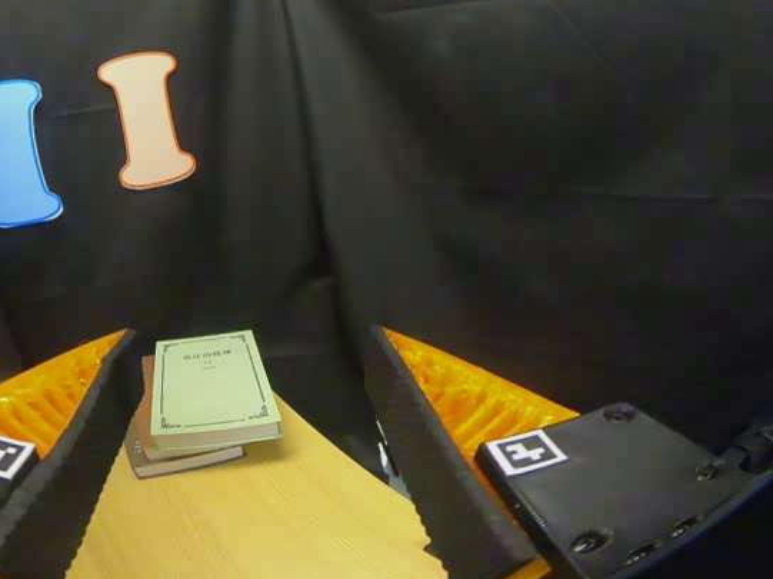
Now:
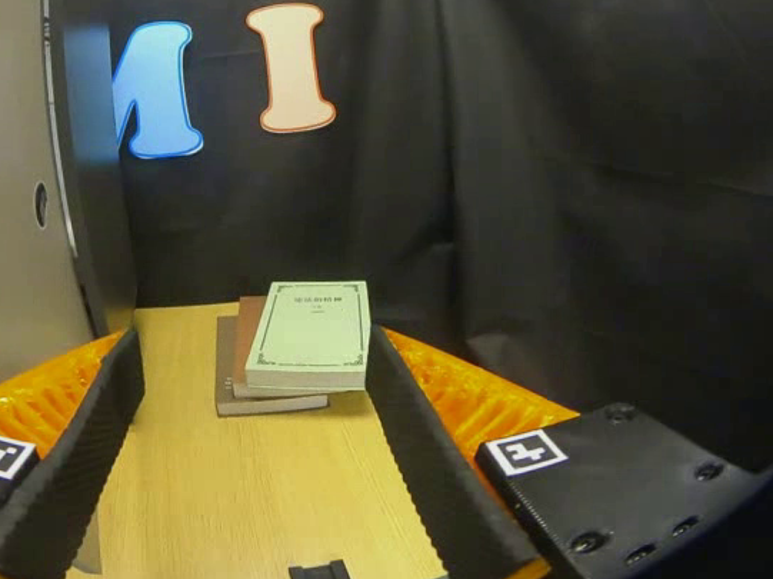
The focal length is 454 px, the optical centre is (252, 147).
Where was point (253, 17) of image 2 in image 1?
[104, 70]
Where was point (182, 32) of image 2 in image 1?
[31, 90]
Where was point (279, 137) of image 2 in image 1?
[140, 194]
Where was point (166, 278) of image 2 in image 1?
[45, 348]
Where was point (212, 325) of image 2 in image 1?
hidden
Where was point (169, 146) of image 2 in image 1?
[28, 213]
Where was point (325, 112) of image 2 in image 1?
[184, 163]
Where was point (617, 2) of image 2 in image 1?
[479, 28]
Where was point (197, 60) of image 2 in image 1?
[49, 119]
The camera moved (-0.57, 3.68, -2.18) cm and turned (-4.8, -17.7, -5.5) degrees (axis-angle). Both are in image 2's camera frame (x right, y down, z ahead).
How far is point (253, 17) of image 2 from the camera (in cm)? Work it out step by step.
Same point in image 1: (104, 70)
Lens distortion: too large to triangulate
Depth by eye: about 88.4 cm
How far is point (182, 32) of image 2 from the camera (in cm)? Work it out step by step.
Same point in image 1: (31, 90)
Lens distortion: too large to triangulate
Depth by eye: about 85.0 cm
